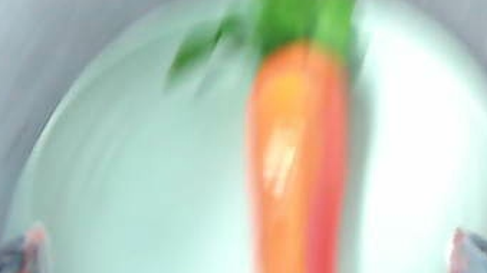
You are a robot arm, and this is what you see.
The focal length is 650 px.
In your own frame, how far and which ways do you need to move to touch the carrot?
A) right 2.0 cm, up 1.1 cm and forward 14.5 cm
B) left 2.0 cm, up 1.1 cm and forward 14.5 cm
A)
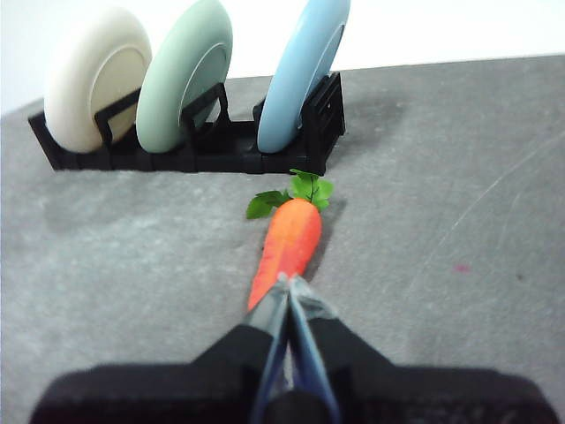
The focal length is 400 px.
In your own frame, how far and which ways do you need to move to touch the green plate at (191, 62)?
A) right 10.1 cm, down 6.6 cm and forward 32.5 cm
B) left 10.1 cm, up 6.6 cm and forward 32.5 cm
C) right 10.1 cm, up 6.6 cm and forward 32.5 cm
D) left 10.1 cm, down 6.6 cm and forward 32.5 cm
B)
